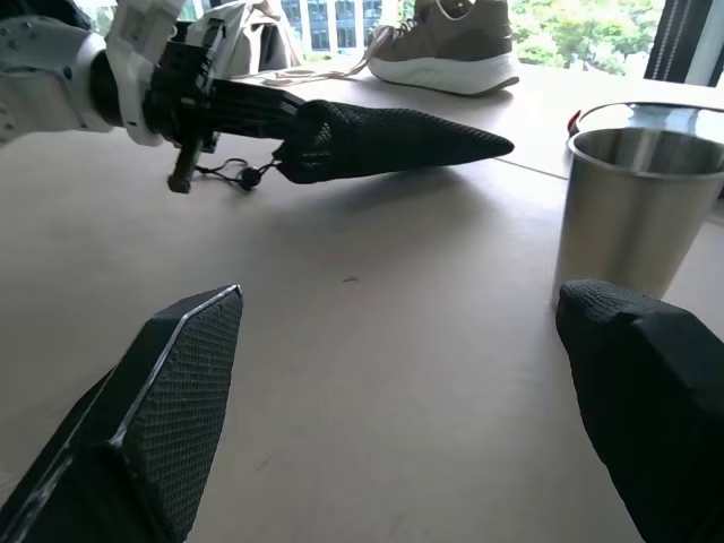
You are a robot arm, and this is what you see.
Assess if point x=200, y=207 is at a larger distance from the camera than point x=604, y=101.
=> no
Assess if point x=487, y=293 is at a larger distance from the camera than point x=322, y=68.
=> no
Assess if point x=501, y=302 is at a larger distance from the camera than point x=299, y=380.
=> yes
